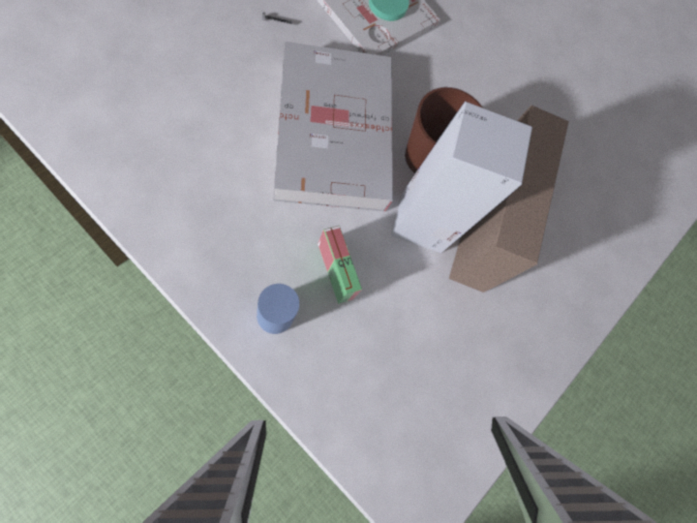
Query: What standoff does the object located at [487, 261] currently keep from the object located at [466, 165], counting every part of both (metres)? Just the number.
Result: 0.017
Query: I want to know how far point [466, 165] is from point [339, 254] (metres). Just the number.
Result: 0.159
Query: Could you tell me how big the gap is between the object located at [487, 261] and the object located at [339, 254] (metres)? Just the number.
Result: 0.114
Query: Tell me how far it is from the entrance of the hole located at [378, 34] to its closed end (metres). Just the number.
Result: 0.005
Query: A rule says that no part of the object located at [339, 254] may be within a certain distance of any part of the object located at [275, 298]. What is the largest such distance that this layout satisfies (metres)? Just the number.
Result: 0.048
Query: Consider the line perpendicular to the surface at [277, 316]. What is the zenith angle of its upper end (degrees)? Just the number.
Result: 0
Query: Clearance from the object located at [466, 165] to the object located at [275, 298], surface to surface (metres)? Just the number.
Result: 0.140
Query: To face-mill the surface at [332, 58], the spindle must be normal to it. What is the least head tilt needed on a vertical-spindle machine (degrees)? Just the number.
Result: 0
